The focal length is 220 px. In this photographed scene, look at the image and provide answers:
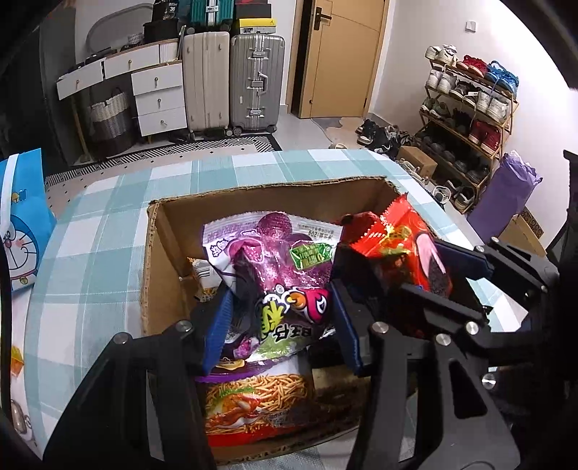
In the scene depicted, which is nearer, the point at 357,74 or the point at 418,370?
the point at 418,370

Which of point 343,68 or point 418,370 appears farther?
point 343,68

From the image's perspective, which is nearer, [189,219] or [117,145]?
[189,219]

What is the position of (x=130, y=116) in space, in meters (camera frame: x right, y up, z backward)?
(-1.590, 1.163, -1.710)

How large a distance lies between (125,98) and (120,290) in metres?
2.315

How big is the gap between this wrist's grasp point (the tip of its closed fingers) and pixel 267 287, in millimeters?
32

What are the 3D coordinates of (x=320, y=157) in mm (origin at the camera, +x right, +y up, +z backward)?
(105, 187, -574)

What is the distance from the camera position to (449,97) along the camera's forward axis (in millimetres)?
1333

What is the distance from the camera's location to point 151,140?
1943 millimetres

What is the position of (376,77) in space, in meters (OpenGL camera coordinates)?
(1.474, 2.331, -2.668)

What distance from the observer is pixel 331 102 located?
2.798 m

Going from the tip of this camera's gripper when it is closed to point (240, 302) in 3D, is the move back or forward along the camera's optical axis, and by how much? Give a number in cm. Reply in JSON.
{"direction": "back", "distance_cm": 2.4}

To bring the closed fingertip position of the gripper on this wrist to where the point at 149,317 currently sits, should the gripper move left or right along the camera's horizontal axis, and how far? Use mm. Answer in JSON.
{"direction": "left", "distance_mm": 86}

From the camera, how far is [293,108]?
9.329ft

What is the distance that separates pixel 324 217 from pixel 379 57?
363.9 centimetres

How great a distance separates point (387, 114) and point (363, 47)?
1112 millimetres

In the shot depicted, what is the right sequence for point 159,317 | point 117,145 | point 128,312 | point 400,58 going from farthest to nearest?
point 400,58, point 117,145, point 128,312, point 159,317

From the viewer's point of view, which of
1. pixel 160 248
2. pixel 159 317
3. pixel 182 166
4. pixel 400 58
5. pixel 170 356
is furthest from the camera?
pixel 400 58

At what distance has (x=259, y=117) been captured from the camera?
84.30 inches

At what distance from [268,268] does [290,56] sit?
314.1 cm

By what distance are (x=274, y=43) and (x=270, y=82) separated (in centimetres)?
44.0

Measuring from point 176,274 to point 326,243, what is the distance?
173 millimetres

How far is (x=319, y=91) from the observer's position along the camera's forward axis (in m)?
2.623

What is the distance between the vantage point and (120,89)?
1468mm

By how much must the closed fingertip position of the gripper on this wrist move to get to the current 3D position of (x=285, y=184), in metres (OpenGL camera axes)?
(0.004, 0.076, -0.086)

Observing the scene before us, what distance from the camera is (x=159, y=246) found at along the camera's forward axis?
17.8 cm

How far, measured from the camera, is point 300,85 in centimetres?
254.2
